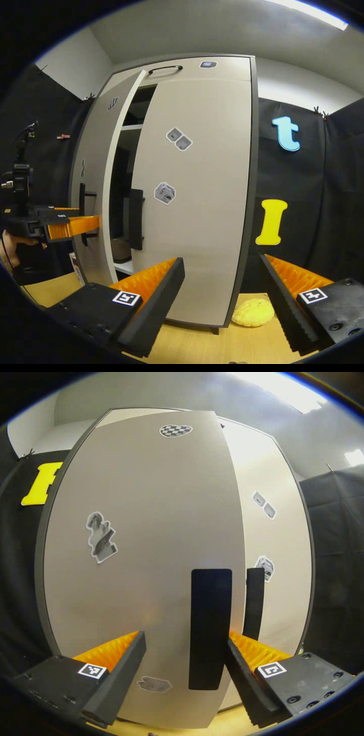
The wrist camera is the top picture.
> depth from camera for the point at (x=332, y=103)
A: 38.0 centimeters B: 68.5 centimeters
B
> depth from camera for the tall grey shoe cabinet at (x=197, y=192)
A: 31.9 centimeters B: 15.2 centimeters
A
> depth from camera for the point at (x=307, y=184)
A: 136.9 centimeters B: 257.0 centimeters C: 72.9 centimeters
C
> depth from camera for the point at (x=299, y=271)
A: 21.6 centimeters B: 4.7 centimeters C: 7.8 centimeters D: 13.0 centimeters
C
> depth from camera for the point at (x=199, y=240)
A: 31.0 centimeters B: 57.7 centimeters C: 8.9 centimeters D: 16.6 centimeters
A
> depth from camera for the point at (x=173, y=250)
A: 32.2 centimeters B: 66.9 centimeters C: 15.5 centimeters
A
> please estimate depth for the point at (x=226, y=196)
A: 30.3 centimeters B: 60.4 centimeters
A
